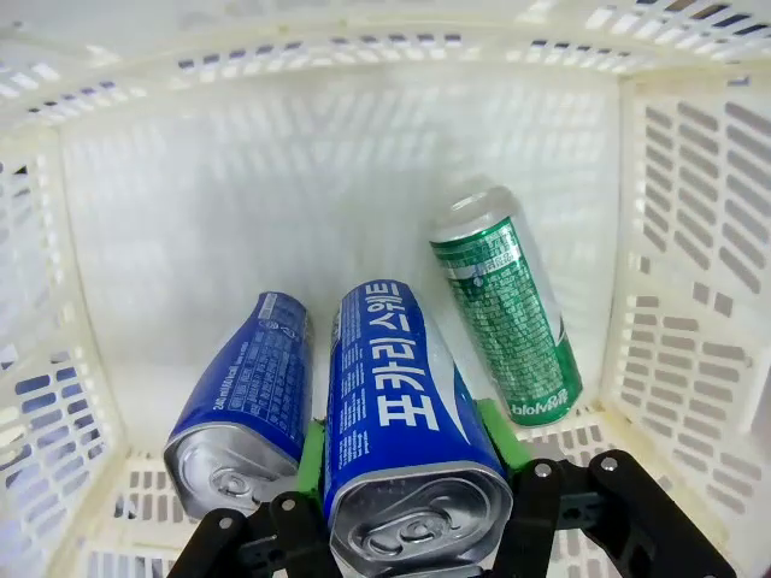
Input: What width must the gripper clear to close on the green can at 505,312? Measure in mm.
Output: Somewhere near 50 millimetres.
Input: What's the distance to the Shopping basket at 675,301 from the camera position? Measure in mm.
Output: Somewhere near 210 millimetres.
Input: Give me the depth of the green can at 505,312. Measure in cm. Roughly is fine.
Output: I'd estimate 22 centimetres.
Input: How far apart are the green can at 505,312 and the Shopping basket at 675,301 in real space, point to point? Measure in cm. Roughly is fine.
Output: Close to 10 centimetres.
